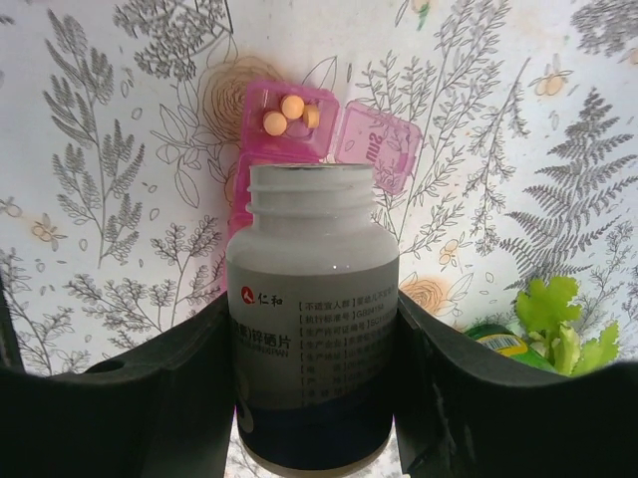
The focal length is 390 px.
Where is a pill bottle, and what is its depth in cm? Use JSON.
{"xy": [313, 269], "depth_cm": 9.3}
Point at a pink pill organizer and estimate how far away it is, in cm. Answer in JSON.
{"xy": [375, 138], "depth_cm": 15.4}
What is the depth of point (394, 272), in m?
0.107
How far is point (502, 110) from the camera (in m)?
0.209
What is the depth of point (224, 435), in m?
0.112
